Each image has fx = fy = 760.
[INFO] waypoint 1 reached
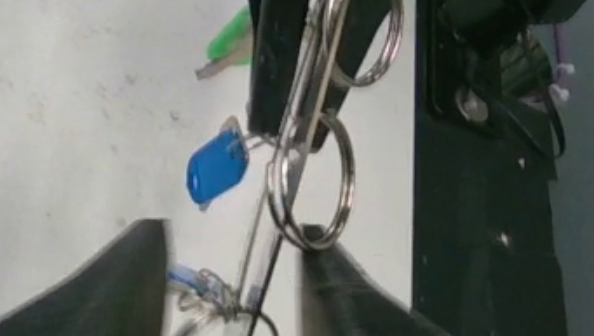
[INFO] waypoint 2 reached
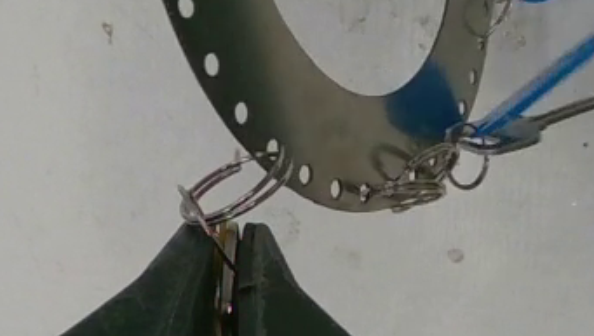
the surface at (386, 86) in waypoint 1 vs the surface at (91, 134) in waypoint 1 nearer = the surface at (91, 134) in waypoint 1
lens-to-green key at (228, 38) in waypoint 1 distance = 0.489 m
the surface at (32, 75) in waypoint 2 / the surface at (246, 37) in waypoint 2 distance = 0.283 m
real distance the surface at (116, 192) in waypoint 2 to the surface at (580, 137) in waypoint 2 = 0.227 m
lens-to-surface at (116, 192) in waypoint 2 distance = 0.393 m
